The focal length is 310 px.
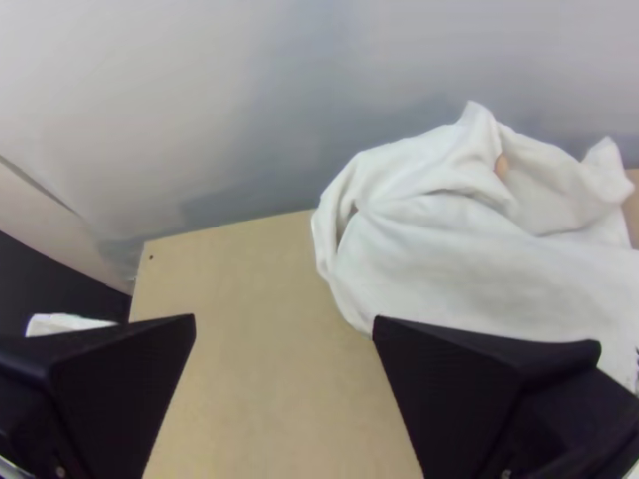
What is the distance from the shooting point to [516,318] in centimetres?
14.5

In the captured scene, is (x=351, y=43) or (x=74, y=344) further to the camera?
(x=351, y=43)

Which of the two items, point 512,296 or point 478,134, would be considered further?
point 478,134

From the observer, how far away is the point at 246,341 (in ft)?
0.90

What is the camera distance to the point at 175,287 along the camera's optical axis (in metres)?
0.33

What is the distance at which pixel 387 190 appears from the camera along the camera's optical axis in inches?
8.01

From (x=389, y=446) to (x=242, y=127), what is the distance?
0.38 meters

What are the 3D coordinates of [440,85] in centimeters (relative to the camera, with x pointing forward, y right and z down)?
(29.9, 14.3, -17.4)

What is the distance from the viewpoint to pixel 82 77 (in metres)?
0.26

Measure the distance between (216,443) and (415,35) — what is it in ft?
1.46

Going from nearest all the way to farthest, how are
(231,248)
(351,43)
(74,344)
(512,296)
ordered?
(74,344) < (512,296) < (351,43) < (231,248)

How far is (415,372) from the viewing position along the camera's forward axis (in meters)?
0.08

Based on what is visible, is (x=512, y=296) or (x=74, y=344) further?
(x=512, y=296)

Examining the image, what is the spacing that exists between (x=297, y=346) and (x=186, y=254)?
0.621 ft

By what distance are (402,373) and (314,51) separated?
0.30 meters

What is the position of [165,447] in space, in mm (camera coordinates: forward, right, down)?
(242, -158, 226)

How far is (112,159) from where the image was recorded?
40.2 centimetres

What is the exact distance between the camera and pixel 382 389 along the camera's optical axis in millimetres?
218

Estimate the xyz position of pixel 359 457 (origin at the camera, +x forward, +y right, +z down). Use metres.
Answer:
(0.196, 0.037, 0.171)

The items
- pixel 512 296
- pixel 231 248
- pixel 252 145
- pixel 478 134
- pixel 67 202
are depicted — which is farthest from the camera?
pixel 67 202

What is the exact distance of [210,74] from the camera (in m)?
0.29

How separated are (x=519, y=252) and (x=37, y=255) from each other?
4.593ft

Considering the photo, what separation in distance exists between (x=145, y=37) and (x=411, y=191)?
0.31 meters
